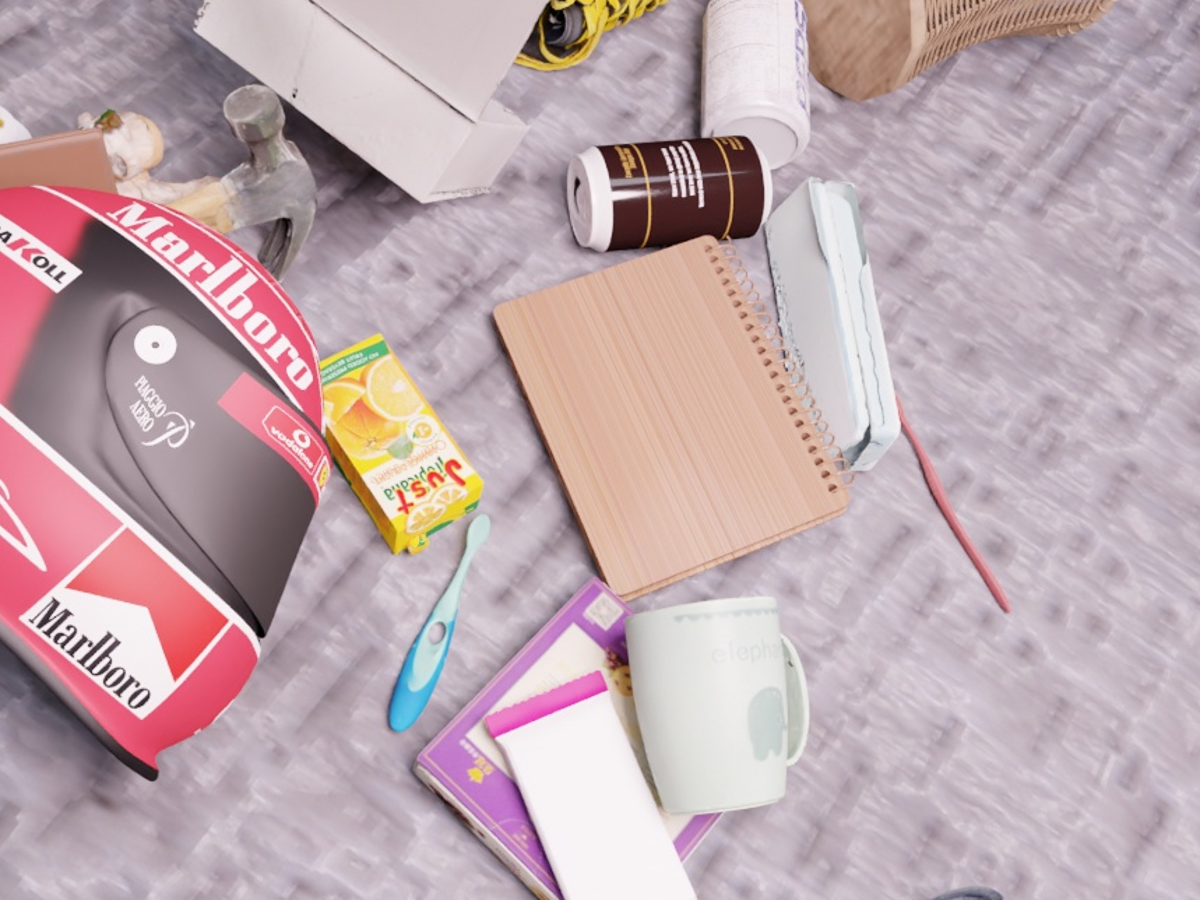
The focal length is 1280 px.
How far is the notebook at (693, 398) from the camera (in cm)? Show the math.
Edges: (612, 266), (735, 560)
True size ≈ 20.2 cm
Apparent size = √((735 - 612)² + (560 - 266)²) = 319 px
Depth = focal length × true size / apparent size = 1280 × 20.2 / 319 = 81.1 cm
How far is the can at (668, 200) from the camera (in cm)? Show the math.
Edges: (565, 200), (772, 184)
True size ≈ 14.2 cm
Apparent size = √((772 - 565)² + (200 - 184)²) = 208 px
Depth = focal length × true size / apparent size = 1280 × 14.2 / 208 = 87.4 cm
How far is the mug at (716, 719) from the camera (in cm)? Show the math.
Edges: (718, 599), (716, 813)
True size ≈ 11.5 cm
Apparent size = √((718 - 716)² + (813 - 599)²) = 214 px
Depth = focal length × true size / apparent size = 1280 × 11.5 / 214 = 68.8 cm
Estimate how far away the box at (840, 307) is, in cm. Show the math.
Edges: (806, 179), (862, 472)
True size ≈ 20.1 cm
Apparent size = √((862 - 806)² + (472 - 179)²) = 298 px
Depth = focal length × true size / apparent size = 1280 × 20.1 / 298 = 86.3 cm
